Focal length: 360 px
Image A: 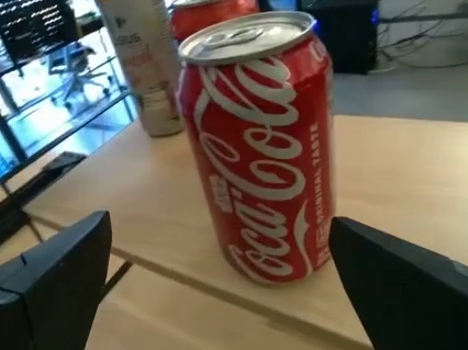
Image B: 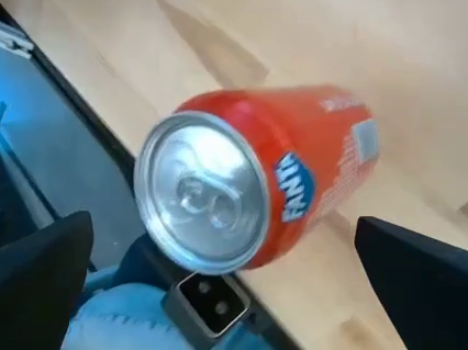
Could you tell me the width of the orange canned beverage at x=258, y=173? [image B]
about 5.7 centimeters
